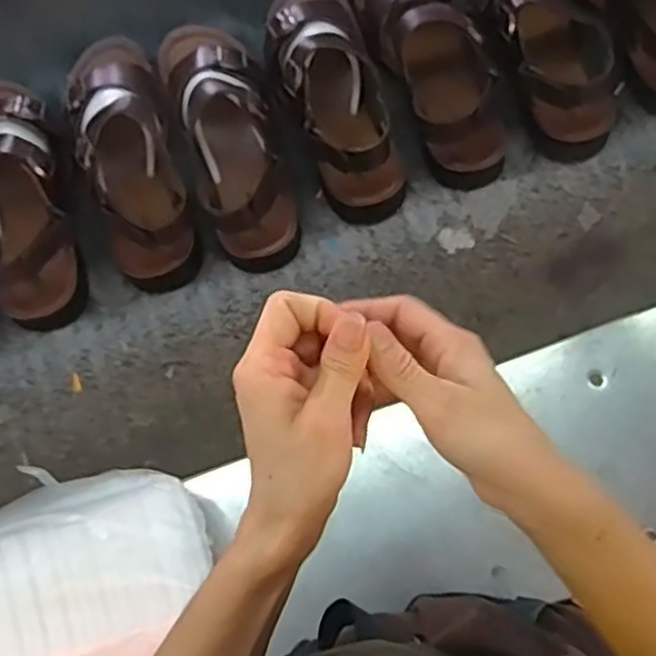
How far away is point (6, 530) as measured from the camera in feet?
1.992

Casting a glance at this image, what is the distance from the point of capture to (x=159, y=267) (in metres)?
0.763

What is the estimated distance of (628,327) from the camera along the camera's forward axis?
2.327 feet

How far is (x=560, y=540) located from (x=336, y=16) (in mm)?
679

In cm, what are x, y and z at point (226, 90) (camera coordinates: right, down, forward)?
(-9.6, -22.6, 72.5)

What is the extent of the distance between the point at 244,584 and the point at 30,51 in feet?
2.426

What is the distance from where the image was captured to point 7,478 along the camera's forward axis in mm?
740

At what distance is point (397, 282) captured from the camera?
767mm

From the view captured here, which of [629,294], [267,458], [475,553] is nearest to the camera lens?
[267,458]

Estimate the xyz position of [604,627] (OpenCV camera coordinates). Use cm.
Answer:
(14.4, 15.6, 36.3)

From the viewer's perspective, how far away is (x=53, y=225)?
72.7 cm

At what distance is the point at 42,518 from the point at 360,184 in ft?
1.443

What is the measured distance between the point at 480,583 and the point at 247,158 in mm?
488

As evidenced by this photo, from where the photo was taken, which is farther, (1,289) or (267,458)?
(1,289)

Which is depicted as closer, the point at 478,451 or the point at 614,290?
the point at 478,451

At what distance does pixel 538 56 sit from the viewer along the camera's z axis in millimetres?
782

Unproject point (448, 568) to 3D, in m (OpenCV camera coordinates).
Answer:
(0.110, 0.220, 0.647)

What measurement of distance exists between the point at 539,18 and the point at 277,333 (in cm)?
64.4

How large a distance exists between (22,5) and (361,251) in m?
0.488

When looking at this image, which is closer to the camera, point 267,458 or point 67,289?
point 267,458

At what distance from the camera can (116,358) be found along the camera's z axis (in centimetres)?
76.1

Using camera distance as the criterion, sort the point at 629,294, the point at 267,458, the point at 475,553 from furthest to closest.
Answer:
the point at 629,294 → the point at 475,553 → the point at 267,458

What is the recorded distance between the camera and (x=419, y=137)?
0.801 metres
